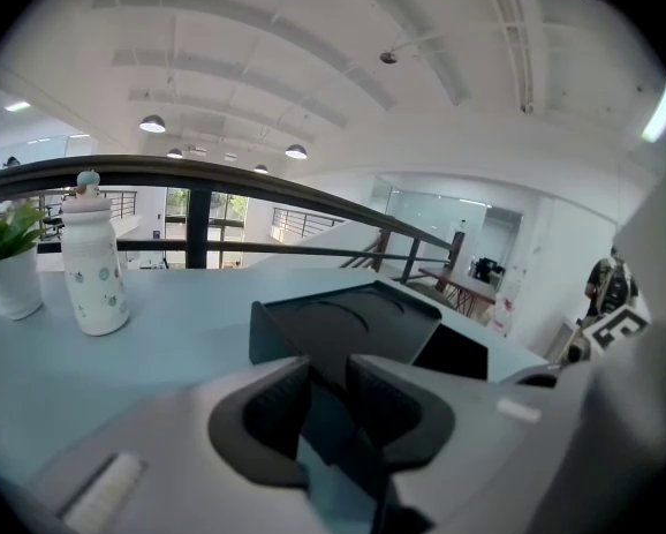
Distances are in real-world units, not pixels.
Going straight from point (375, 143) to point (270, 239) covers 18.5 ft.
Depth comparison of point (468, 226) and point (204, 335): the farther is point (468, 226).
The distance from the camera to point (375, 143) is 11.0 ft.
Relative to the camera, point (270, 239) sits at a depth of 24.0 ft.
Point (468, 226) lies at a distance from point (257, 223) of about 24.3 ft.
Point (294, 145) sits 11.0 ft from the camera.
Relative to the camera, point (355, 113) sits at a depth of 11.2 ft.
